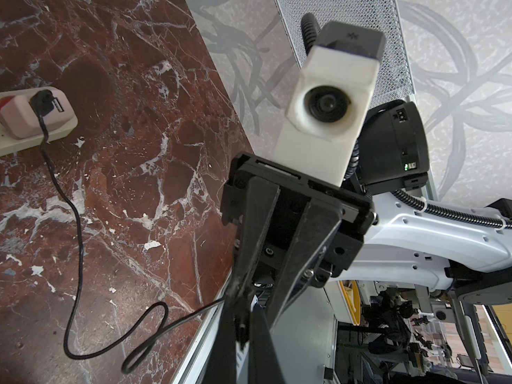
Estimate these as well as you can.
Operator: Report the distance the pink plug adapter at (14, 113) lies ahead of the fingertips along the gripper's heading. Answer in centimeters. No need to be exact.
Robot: 14 cm
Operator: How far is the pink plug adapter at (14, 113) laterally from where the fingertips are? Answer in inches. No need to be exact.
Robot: Left 7 in
